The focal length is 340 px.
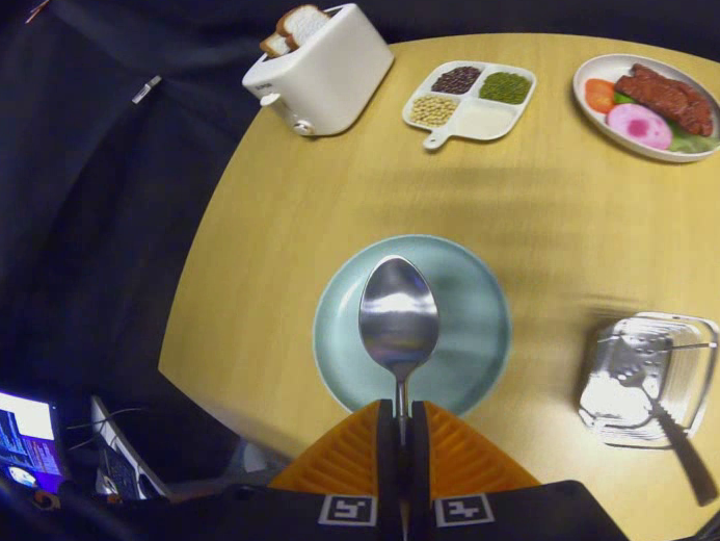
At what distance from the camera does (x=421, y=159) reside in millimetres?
391

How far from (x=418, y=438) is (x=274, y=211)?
0.451m

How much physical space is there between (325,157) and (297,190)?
7.0 centimetres

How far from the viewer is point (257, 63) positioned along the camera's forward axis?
15.33 inches

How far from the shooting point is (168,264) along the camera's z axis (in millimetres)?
857

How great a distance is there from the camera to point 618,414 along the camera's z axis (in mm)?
191

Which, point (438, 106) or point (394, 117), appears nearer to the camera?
point (438, 106)

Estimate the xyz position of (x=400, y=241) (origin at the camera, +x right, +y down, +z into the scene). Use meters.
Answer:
(0.041, -0.033, 0.342)

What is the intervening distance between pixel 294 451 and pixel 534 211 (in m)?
0.406

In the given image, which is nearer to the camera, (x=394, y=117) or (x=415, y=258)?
(x=415, y=258)

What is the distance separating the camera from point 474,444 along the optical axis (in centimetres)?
9.4

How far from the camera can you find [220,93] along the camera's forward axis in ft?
2.522

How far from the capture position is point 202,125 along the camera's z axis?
847 millimetres

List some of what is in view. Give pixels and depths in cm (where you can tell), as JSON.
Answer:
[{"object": "plate", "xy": [476, 323], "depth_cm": 28.9}, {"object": "fork", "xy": [673, 431]}, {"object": "lit screen", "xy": [10, 431]}, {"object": "spoon", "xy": [400, 316]}, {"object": "tabletop", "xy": [565, 217], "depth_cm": 28.0}, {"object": "white toaster", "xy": [320, 72], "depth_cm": 38.1}]

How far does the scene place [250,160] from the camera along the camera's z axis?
1.938 feet

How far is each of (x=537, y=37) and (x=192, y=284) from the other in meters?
0.757

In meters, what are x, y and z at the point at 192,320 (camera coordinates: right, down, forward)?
(-0.285, 0.095, 0.522)

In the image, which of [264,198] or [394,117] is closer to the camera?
[394,117]
